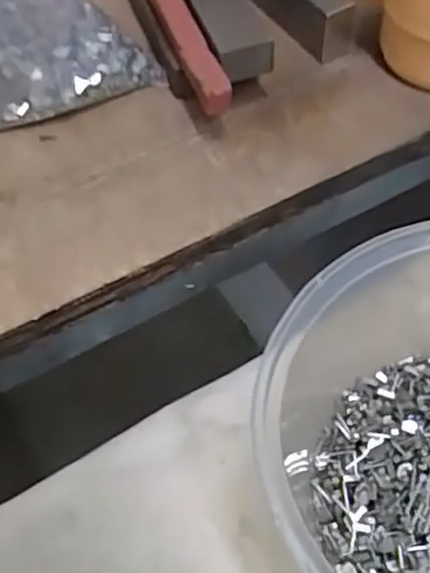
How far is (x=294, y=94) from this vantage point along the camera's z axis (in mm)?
318

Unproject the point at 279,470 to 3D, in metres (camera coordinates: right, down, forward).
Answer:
(0.017, 0.048, 0.171)

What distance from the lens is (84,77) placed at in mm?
307

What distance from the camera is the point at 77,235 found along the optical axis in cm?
27.5

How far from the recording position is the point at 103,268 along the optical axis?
0.861 feet

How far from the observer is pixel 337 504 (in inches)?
8.50

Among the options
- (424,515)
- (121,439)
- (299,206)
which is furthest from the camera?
(299,206)

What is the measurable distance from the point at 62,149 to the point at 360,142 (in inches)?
5.03

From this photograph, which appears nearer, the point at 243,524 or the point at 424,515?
the point at 424,515

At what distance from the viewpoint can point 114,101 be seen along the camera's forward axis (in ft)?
1.041

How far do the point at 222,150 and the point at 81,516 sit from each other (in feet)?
0.527

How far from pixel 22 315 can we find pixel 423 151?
0.611 ft

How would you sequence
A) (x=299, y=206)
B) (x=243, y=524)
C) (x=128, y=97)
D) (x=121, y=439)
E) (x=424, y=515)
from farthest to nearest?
(x=128, y=97), (x=299, y=206), (x=121, y=439), (x=243, y=524), (x=424, y=515)

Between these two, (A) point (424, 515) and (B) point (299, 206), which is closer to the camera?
(A) point (424, 515)

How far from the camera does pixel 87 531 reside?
0.757 ft

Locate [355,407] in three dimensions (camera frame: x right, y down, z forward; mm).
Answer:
(49, 42, 229)

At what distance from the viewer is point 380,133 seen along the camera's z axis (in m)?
0.299

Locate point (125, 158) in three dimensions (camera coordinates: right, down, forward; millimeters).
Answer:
(-37, -53, 294)

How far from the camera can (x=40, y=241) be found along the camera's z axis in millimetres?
273

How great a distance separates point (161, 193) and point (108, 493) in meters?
0.121

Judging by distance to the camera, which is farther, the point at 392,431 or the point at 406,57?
the point at 406,57

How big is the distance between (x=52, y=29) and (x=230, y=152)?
0.097 m

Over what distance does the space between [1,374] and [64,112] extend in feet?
0.384
